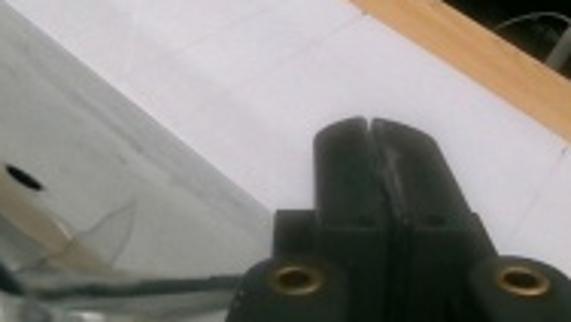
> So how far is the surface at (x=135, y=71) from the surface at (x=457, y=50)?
Close to 20.0 centimeters.
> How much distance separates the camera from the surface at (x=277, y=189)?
The surface at (x=277, y=189) sits about 23.4 centimeters away.
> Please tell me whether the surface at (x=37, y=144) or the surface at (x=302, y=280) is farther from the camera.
It would be the surface at (x=37, y=144).
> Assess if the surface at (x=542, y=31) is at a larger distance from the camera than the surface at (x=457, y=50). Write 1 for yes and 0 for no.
1
